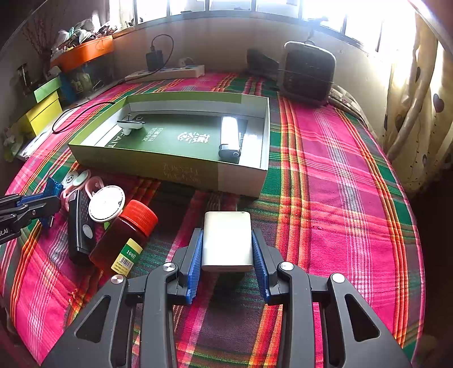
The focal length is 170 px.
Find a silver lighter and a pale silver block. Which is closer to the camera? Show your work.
Silver lighter: pixel (230, 139), depth ≈ 18.6 cm
Pale silver block: pixel (228, 241), depth ≈ 10.9 cm
Comparison: 10.9 < 18.6
Closer to the camera: pale silver block
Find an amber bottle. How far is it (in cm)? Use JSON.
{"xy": [124, 238], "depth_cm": 9.6}
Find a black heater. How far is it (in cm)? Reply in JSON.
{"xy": [307, 74], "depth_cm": 26.2}
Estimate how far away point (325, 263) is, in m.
0.11
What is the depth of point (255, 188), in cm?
14.3
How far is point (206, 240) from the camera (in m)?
0.11
